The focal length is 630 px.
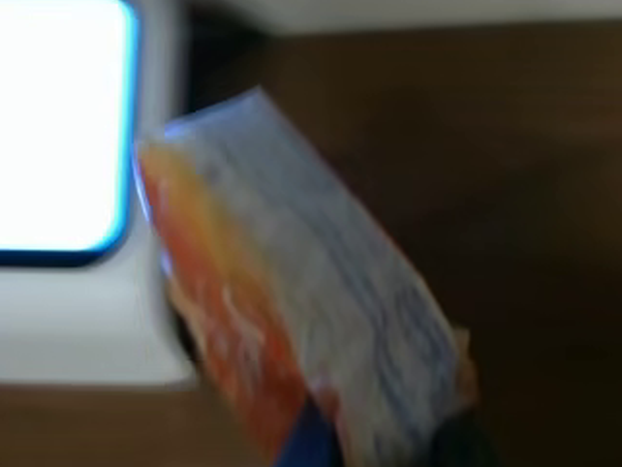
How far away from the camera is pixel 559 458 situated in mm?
200

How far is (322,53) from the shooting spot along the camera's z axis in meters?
0.275

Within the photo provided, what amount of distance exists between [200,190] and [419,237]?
0.492 ft

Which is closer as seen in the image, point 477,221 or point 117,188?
point 117,188

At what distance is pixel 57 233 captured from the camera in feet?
0.533

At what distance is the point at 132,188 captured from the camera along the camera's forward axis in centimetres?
16.1

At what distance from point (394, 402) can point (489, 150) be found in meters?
0.187

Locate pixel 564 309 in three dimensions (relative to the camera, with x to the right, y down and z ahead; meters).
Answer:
(0.092, 0.027, 0.220)

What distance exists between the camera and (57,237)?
0.162 meters

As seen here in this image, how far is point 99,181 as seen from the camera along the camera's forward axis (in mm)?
162

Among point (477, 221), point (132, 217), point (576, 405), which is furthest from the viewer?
point (477, 221)

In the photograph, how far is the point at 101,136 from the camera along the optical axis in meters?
0.164

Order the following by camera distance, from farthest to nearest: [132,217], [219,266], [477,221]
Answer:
[477,221], [132,217], [219,266]

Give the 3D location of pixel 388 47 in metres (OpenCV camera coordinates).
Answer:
(0.035, -0.082, 0.273)

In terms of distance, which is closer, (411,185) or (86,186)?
(86,186)

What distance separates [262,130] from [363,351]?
4.2 cm

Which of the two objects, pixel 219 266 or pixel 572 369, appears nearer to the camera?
pixel 219 266

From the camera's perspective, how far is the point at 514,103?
0.835 feet

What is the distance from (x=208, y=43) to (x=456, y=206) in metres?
0.133

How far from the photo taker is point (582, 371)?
210 mm

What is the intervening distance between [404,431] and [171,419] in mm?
157

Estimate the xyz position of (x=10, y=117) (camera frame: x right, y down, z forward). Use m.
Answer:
(-0.076, -0.030, 0.169)

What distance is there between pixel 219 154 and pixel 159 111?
71mm
